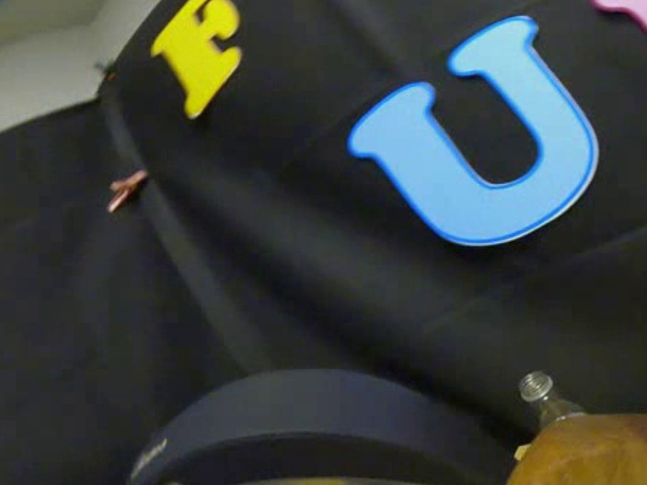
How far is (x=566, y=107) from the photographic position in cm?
51.5

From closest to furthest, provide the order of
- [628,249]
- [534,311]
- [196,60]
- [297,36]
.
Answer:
[628,249]
[534,311]
[297,36]
[196,60]

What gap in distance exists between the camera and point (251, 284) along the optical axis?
0.805m

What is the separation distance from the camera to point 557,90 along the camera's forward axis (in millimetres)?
517

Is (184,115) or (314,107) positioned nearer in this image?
(314,107)

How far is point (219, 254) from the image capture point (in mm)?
825

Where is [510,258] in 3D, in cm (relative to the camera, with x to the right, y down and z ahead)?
(25.4, 2.2, 60.3)

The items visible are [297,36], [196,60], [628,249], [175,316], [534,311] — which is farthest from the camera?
[175,316]

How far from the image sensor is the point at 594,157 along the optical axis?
50.7cm

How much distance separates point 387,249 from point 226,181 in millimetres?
318

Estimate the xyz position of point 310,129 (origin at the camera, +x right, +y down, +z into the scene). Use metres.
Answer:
(-0.033, -0.196, 0.712)

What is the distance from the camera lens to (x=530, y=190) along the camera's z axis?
566 mm

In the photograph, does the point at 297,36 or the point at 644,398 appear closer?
the point at 644,398

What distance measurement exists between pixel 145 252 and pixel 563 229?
2.498 feet

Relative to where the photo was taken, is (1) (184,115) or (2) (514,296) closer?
(2) (514,296)

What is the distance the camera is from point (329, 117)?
69.5 centimetres

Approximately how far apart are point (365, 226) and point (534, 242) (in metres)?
0.250

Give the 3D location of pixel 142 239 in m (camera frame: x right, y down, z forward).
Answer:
(-0.375, -0.028, 0.898)

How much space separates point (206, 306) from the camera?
85.9 centimetres

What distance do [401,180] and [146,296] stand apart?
587mm

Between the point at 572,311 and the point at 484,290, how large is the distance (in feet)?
0.432

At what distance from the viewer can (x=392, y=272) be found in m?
0.691

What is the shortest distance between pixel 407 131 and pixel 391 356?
0.392 m
